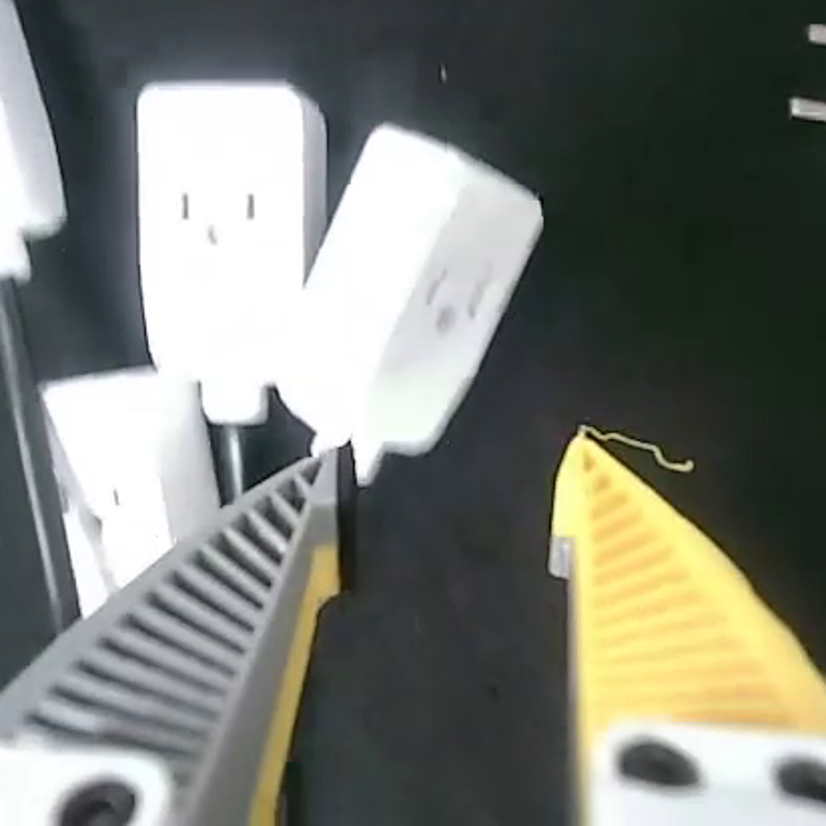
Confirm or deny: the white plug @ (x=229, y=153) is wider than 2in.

No.

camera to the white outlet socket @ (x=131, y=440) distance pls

6.1in.

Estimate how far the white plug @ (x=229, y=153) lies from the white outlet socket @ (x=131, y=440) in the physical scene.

2.0in.

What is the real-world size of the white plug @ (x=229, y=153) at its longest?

2.3in.

